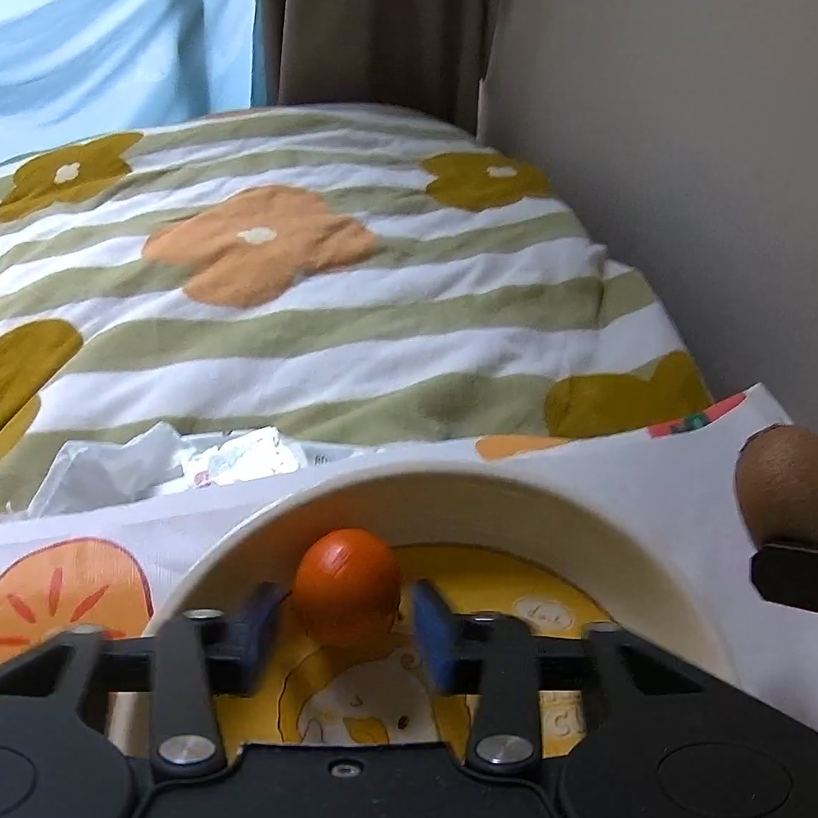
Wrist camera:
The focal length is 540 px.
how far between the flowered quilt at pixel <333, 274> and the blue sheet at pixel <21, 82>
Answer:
~107.8 centimeters
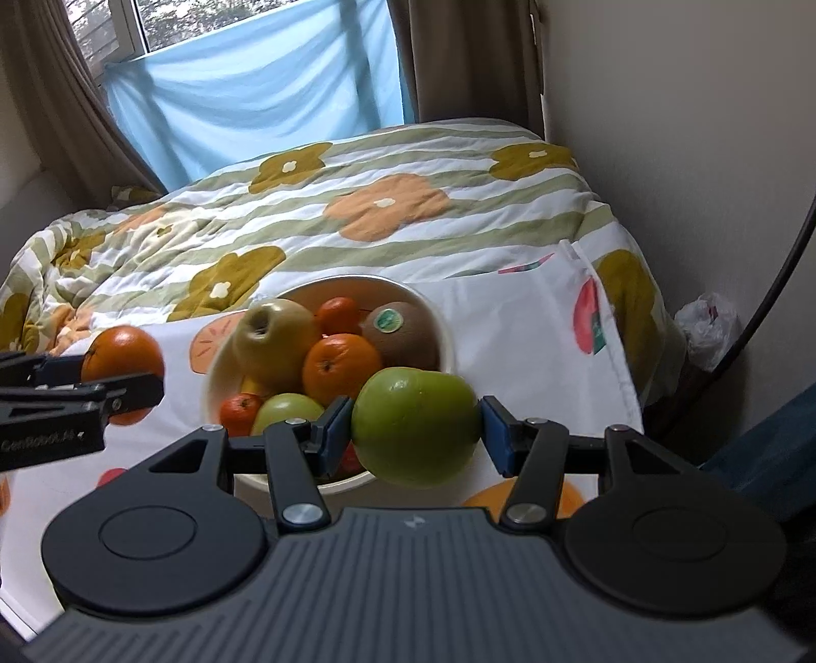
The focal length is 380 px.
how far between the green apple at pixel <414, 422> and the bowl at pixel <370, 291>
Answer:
~22.6 centimeters
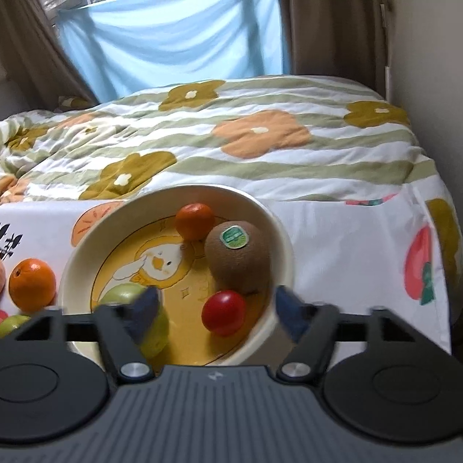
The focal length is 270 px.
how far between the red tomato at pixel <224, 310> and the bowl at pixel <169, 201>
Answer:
~14.8 centimeters
